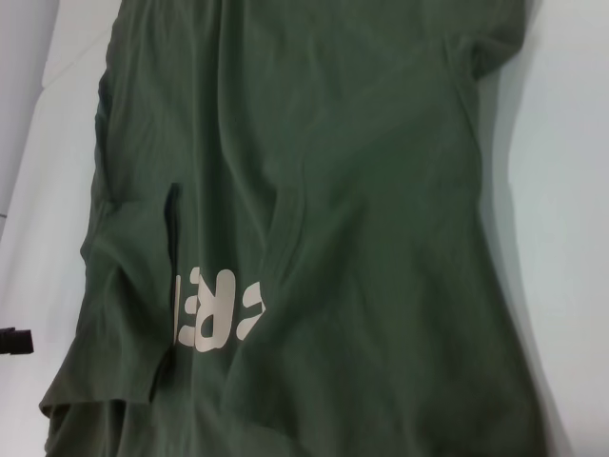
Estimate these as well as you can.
Prompt: For the surface at (x=392, y=208) and the surface at (x=565, y=50), how much farther from the camera is the first?
(a) 0.060 metres
(b) 0.026 metres
(c) 0.040 metres
Response: c

Prompt: For the surface at (x=222, y=139) and the surface at (x=517, y=235), how much farther from the camera is the first?
(a) 0.084 metres
(b) 0.177 metres
Response: b

Prompt: For the surface at (x=121, y=309) and the surface at (x=431, y=51), how much farther from the camera is the first?
(a) 0.151 metres
(b) 0.070 metres
Response: a

Prompt: What's the length of the vector from the surface at (x=222, y=139) to the surface at (x=121, y=309)?
(a) 0.300 metres
(b) 0.148 metres
Response: b

Prompt: what depth is the surface at (x=131, y=407) at
(a) 0.247 metres
(b) 0.150 metres
(c) 0.407 metres
(d) 0.671 metres
Response: c

Prompt: Judging from the image, how far is the surface at (x=431, y=51) from the surface at (x=131, y=407)?
(a) 0.608 metres
(b) 0.154 metres
(c) 0.306 metres
(d) 1.209 metres
Response: c

Prompt: Calculate the distance from the surface at (x=392, y=208) to the surface at (x=565, y=50).
(a) 0.394 metres
(b) 0.246 metres
(c) 0.154 metres
(d) 0.097 metres
Response: d

